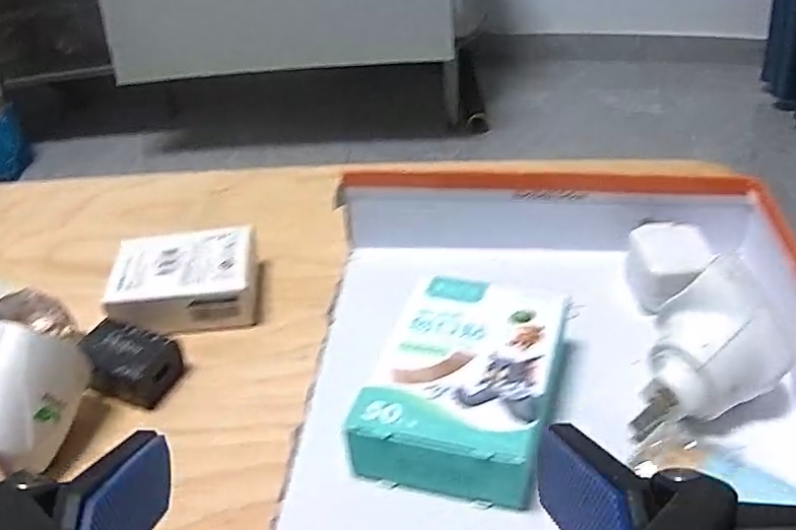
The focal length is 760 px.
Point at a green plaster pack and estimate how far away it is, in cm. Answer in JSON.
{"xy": [452, 410], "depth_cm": 27.5}
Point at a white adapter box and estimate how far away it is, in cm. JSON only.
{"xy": [171, 282], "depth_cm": 37.7}
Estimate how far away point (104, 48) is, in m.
1.43
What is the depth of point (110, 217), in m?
0.49
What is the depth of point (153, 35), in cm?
123.0
